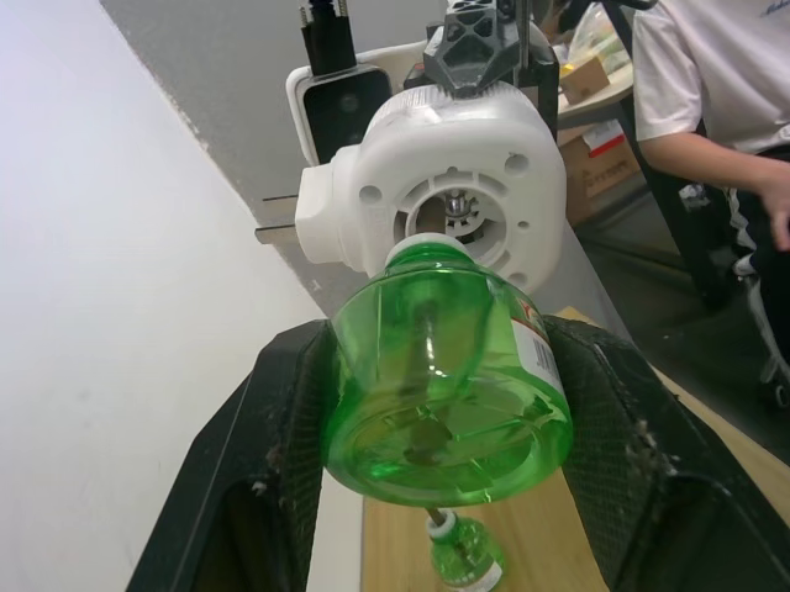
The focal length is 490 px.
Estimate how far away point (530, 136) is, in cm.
10.9
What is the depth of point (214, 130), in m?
0.64
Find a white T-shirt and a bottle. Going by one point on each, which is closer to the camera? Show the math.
White T-shirt: pixel (711, 58), depth ~ 83.1 cm
Bottle: pixel (451, 418), depth ~ 7.7 cm
Compare the depths: 7.7 < 83.1
Closer: bottle
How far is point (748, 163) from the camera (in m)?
0.82
